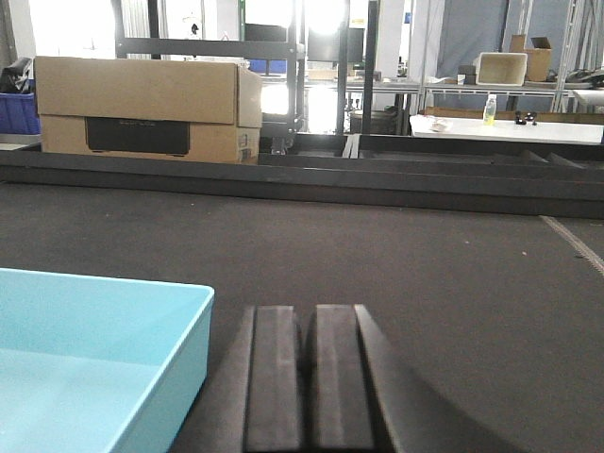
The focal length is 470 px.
1. Which side, right or left, should the arm veer to avoid clipping the cardboard box @ (149, 109)?
A. left B. right
B. right
2. Would pulling the cardboard box @ (149, 109) to the right bring it closer to the centre of the photo?
A. yes B. no
A. yes
